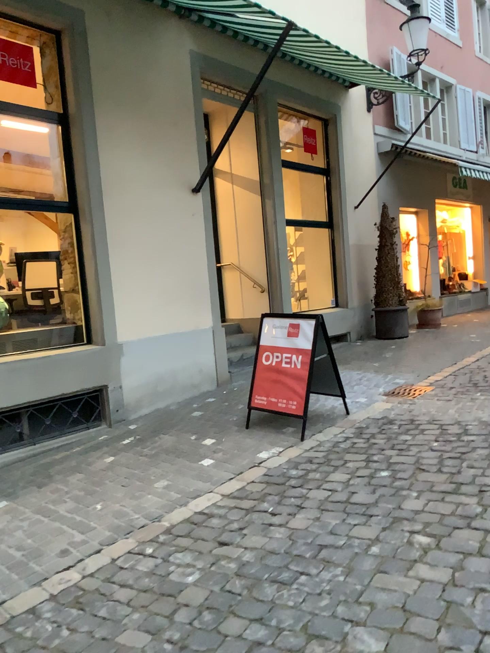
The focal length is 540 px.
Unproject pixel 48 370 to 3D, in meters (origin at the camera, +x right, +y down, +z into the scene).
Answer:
(-1.74, 0.45, 4.82)

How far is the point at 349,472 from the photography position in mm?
3600

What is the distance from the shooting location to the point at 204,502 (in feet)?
11.3

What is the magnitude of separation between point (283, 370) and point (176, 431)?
3.67ft

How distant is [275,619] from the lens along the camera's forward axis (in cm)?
215

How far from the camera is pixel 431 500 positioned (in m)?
2.98

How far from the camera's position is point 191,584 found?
252 cm

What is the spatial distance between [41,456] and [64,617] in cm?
225

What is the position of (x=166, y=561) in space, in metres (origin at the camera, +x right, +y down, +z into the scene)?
(-0.40, 1.24, 2.77)

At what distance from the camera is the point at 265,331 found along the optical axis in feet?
15.9

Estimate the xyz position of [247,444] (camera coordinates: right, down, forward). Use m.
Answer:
(0.03, 1.02, 4.45)

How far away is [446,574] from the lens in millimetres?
2275

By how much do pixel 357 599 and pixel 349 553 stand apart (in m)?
0.37

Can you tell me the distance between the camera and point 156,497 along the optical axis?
3.59 metres

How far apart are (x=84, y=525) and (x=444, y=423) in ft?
9.16

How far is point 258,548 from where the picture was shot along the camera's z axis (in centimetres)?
275
